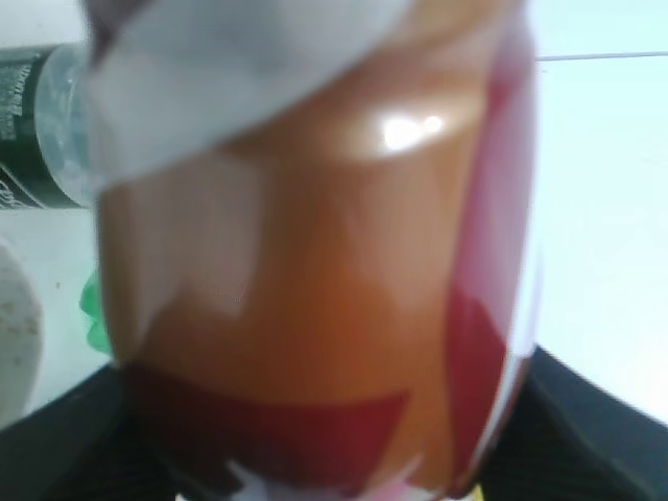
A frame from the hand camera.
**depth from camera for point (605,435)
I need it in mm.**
67 mm

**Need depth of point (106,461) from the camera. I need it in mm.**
70 mm

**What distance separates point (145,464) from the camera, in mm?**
84 mm

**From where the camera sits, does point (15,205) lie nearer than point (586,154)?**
Yes

